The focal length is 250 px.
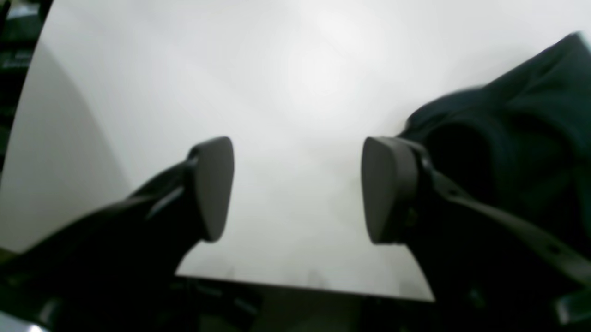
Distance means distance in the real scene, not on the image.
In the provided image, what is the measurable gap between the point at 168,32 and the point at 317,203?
21.6 centimetres

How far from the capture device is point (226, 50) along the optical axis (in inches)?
9.35

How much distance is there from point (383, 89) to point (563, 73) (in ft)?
0.45

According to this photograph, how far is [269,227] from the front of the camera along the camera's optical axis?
0.704ft

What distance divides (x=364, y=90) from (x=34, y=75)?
0.31 metres

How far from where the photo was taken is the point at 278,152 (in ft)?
0.74

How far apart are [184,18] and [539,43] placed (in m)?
0.35

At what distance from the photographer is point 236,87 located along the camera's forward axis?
9.15 inches

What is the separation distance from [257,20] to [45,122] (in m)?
0.22

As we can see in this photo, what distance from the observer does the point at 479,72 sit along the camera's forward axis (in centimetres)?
23.7

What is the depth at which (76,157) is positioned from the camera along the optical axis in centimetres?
22.0

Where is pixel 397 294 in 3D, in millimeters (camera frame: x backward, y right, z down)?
(-209, 81, 105)

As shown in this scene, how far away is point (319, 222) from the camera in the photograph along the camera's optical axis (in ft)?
0.71

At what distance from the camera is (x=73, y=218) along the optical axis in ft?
0.69

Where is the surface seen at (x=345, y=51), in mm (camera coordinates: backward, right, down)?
(-238, 42, -111)

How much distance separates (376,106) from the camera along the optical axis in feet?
0.76

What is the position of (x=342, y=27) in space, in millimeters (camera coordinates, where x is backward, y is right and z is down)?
(-242, 40, -136)

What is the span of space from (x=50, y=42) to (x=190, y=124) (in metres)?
0.17
